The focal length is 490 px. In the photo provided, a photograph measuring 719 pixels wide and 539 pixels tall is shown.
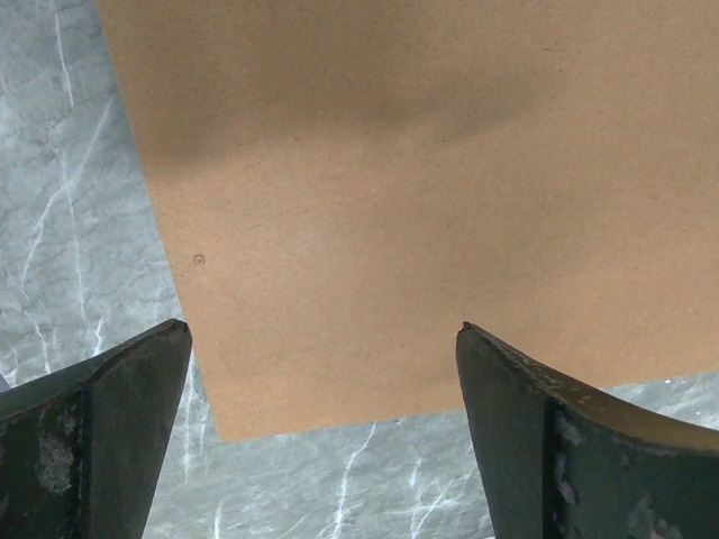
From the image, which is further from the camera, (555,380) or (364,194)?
(364,194)

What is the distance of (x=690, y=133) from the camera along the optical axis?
22.1 cm

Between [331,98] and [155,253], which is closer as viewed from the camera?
[331,98]

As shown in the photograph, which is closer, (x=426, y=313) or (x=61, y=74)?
(x=61, y=74)

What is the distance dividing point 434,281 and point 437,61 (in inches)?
3.94

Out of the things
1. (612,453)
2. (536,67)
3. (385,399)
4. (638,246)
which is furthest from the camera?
(385,399)

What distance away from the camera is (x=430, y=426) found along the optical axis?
11.46 inches

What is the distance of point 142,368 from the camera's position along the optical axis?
4.37 inches

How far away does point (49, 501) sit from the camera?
7.6 cm

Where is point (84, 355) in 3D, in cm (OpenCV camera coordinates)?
(-13.6, 4.2, 23.3)

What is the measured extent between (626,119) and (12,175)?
257 mm

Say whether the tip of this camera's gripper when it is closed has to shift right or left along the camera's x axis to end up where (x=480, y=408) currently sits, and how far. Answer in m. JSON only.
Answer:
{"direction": "right", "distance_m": 0.043}

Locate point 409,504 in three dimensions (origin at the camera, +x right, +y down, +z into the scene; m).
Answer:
(0.033, 0.159, 0.326)

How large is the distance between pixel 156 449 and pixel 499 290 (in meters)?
0.180

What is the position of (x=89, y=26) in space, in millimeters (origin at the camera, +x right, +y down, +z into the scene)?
(-96, -86, 167)

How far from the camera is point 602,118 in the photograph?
0.692ft

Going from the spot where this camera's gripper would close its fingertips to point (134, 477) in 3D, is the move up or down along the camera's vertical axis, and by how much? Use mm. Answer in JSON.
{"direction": "down", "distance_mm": 29}

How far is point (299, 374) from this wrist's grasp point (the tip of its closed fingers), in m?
0.116

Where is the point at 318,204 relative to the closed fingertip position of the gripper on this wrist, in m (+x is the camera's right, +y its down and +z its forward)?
(-0.006, -0.047, 0.063)

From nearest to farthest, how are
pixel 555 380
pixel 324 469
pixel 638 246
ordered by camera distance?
pixel 555 380 → pixel 638 246 → pixel 324 469

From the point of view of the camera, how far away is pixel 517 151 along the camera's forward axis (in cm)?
21.3

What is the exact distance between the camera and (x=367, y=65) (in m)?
0.187

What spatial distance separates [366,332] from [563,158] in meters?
0.123

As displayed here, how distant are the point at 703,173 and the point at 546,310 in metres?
0.095

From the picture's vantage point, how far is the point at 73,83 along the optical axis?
17.5cm

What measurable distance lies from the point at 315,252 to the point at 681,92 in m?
0.172

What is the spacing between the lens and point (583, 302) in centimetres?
25.9
